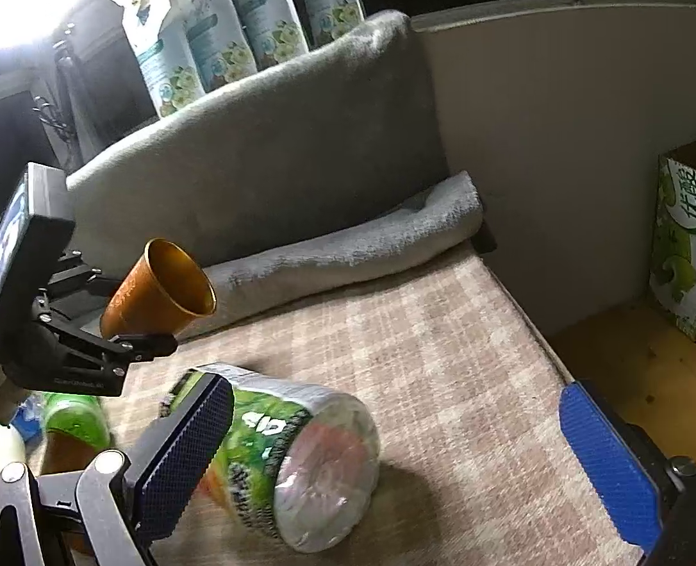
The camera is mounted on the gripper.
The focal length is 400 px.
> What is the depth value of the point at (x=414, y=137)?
Depth: 33.6 cm.
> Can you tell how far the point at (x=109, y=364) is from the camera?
22.0 cm.
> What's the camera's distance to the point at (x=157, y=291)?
I'd say 24.7 cm.
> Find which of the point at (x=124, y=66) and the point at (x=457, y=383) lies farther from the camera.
It's the point at (x=124, y=66).
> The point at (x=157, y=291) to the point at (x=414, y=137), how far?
About 25.0 cm, straight-line.
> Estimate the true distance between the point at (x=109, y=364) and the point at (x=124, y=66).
109.9 cm or so.
